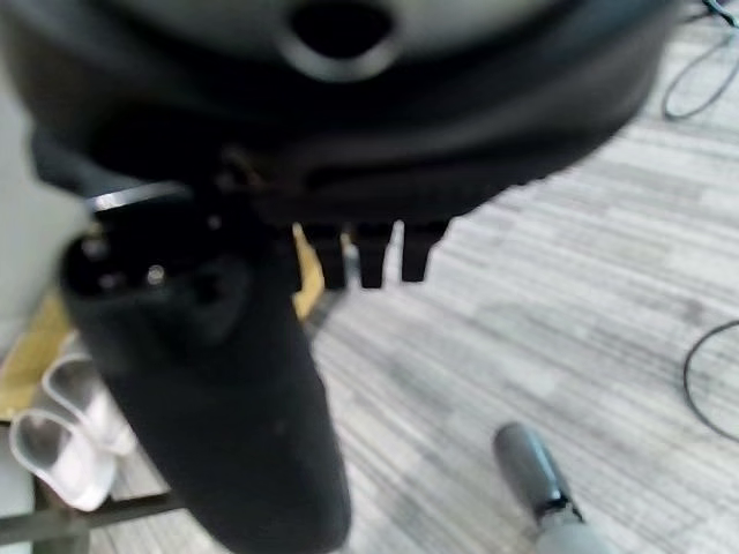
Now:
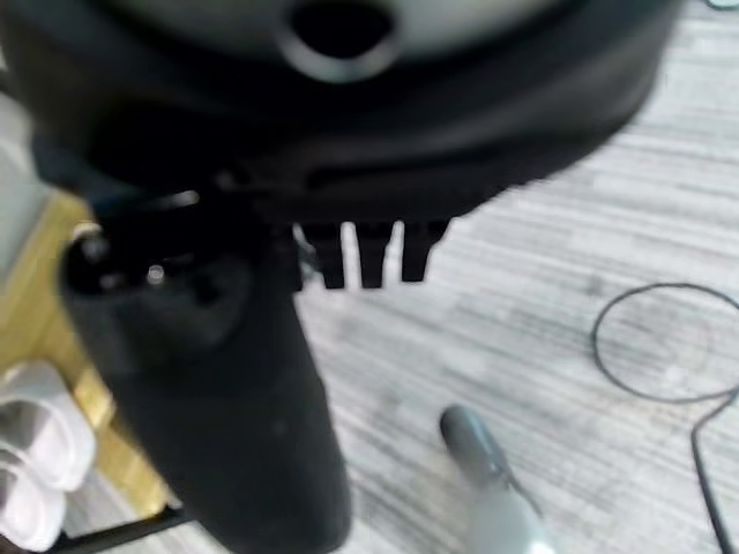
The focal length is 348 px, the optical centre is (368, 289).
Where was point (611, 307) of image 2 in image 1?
[709, 337]
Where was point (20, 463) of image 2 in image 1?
[77, 422]
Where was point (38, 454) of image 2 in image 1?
[96, 414]
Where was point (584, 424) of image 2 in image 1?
[663, 462]
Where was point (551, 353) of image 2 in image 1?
[632, 381]
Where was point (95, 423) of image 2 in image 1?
hidden
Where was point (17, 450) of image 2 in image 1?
[75, 409]
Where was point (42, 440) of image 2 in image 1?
[100, 400]
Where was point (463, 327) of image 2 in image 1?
[532, 339]
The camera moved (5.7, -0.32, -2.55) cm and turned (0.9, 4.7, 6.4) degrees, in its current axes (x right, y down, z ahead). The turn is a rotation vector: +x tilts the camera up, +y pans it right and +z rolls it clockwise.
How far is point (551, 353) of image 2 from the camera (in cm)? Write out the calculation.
Match in image 1: (632, 381)
Lens distortion: small
Corrected for the turn = (632, 381) rotated by (-0.9, -4.7, -6.4) degrees = (599, 355)
Disparity in x = 599 − 551 = 48 px
Pixels from centre = 599 − 368 = 231 px
Depth = (focal length × move right − pixels from centre × move ahead) ÷ disparity = (348 × 5.7 − 231 × (-2.55)) ÷ 48 = (1983.6 − (-589.05)) ÷ 48 = 2572.65 ÷ 48 = 53.6 cm
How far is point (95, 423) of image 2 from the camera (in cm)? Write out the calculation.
Match in image 1: hidden, so can't triangulate
Depth by eye ≈ 44.4 cm
